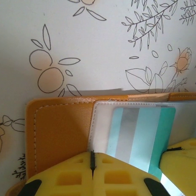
[request] Identify whether the teal card near (140, 134) is left or right of the gripper in the image.
[reply] Going by the photo, right.
[request] how far is the teal card near (140, 134) in front of gripper along the direction its pointing
[reply] Looks like 18 millimeters.
[request] The distance from the gripper fingertips to the open holder near (60, 134) is what?
[reply] Close to 27 millimeters.
